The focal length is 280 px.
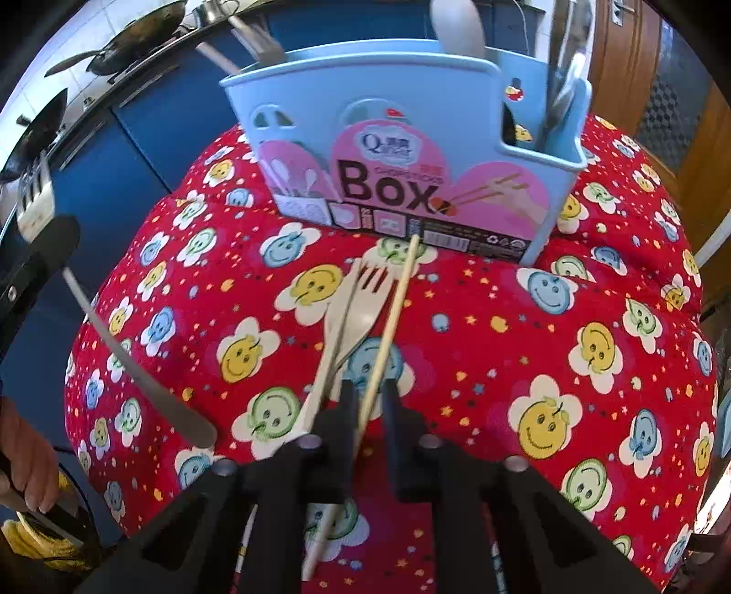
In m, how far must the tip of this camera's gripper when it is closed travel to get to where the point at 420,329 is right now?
0.039

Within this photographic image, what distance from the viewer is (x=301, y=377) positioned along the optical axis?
13.3cm

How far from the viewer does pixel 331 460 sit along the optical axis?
0.073 meters

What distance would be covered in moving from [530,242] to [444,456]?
0.120 m

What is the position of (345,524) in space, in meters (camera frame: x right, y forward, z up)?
(-0.009, 0.099, -0.091)

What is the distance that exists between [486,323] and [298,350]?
0.095 metres

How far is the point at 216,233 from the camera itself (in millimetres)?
193

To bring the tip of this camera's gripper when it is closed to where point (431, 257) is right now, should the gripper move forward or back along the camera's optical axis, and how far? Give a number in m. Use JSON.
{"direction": "forward", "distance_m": 0.023}

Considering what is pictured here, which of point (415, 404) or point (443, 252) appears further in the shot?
point (443, 252)

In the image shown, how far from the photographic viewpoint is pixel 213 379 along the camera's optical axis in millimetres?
142

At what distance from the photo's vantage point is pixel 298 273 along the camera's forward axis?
16.0cm

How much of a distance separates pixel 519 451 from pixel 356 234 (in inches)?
5.91

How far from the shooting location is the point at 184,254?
191 millimetres

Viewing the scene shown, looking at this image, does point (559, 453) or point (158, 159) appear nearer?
point (559, 453)

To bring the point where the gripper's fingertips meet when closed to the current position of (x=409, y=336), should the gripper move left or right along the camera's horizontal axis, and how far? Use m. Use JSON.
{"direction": "right", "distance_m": 0.019}

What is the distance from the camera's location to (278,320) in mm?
148

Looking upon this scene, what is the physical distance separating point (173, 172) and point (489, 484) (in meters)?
0.763

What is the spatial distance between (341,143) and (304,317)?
9.1 cm

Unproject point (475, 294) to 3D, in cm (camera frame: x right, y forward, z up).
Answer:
(5.6, 13.7, 1.2)

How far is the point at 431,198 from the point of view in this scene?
12.9cm

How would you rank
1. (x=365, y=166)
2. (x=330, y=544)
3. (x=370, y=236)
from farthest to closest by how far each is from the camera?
(x=370, y=236), (x=365, y=166), (x=330, y=544)

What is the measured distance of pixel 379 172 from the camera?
0.124 meters

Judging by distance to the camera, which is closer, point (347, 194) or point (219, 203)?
point (347, 194)

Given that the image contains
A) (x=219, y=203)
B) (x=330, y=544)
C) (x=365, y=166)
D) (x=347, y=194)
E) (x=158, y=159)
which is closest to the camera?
(x=330, y=544)

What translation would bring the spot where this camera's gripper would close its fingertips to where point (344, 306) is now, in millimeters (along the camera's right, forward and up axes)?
(-12, 10, 42)

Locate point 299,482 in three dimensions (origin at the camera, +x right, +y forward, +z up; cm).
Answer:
(-1.7, 6.2, -4.3)
